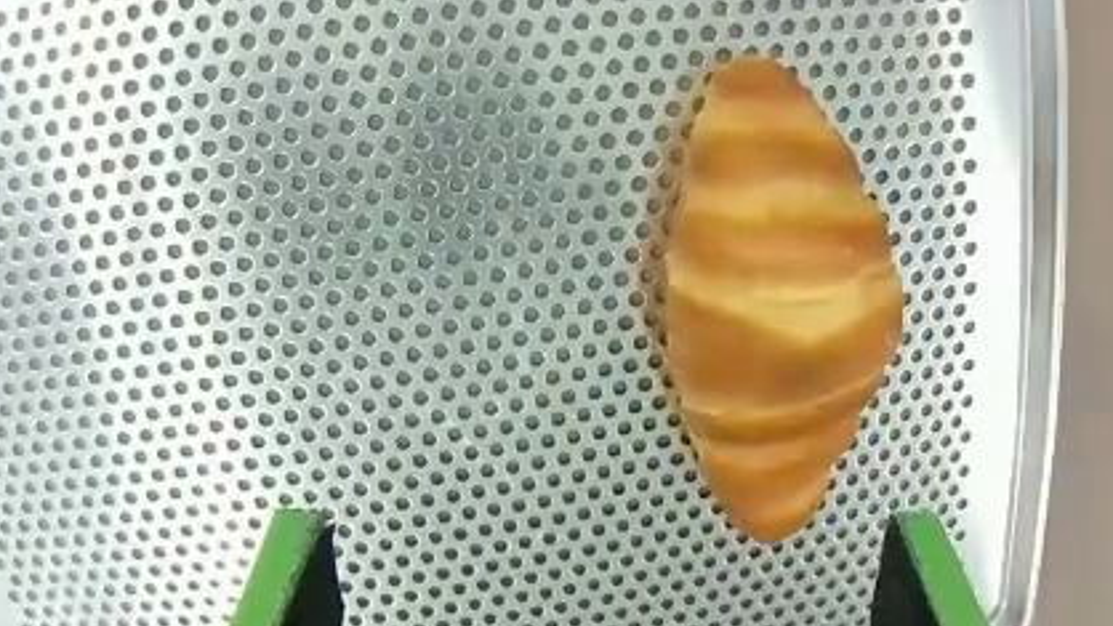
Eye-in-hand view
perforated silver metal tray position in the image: (x=286, y=270)
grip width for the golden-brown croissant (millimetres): 68
